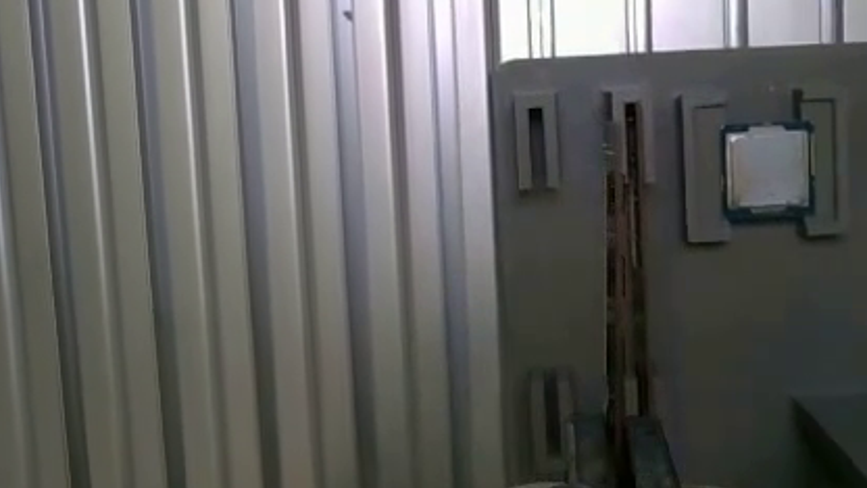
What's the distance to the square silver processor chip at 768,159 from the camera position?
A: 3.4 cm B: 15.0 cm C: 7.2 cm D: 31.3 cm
D
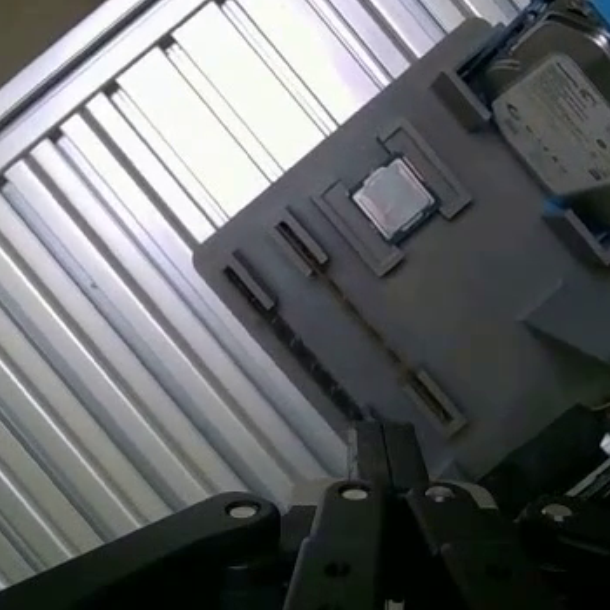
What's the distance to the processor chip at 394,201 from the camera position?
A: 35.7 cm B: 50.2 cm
A
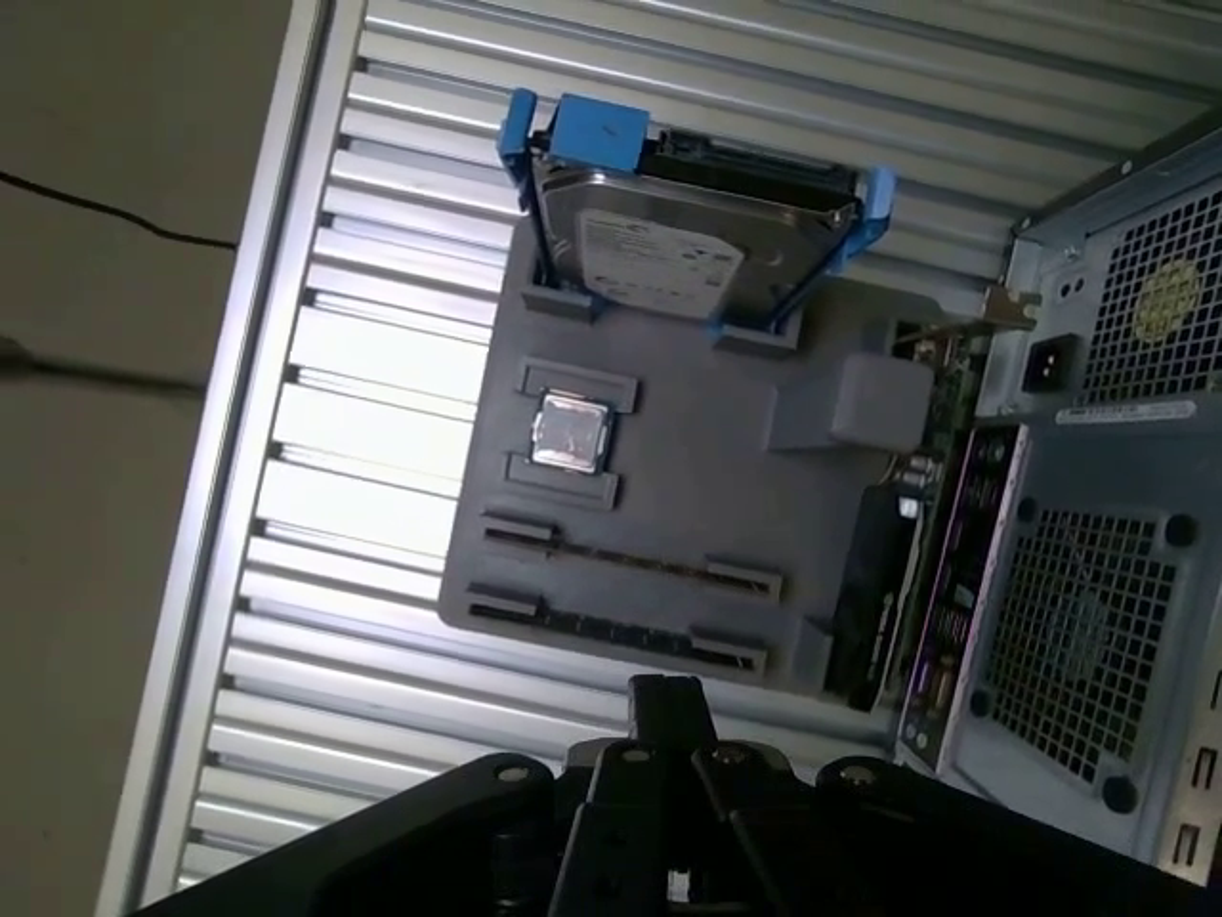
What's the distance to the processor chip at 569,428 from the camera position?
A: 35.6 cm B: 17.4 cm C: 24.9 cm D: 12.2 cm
A
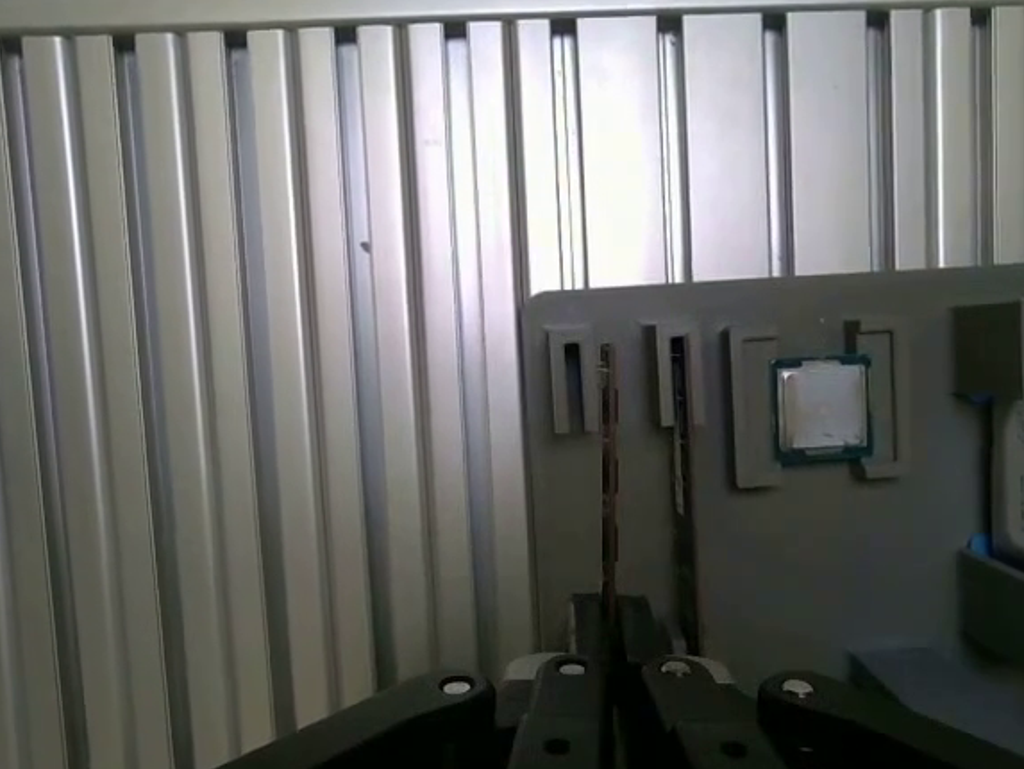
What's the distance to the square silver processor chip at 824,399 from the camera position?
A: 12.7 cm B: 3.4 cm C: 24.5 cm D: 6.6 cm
C
